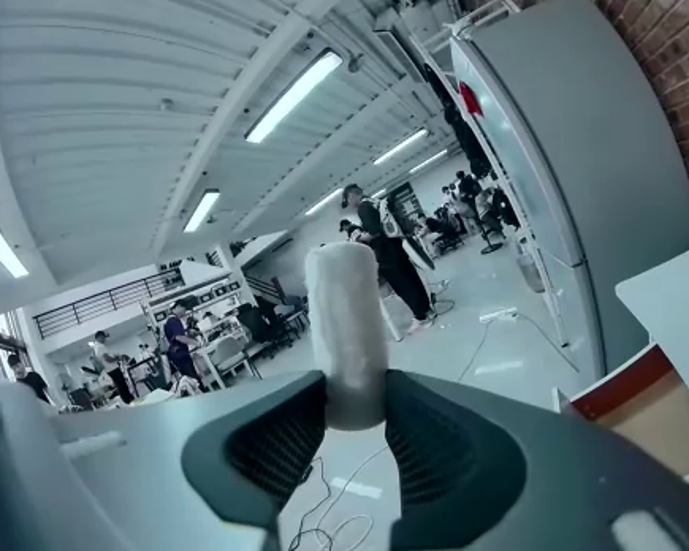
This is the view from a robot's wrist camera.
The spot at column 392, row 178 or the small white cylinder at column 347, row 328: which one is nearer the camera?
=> small white cylinder at column 347, row 328
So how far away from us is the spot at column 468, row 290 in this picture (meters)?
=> 2.76
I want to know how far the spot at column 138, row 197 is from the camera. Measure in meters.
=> 2.47
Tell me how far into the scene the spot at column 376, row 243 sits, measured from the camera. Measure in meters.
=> 2.35
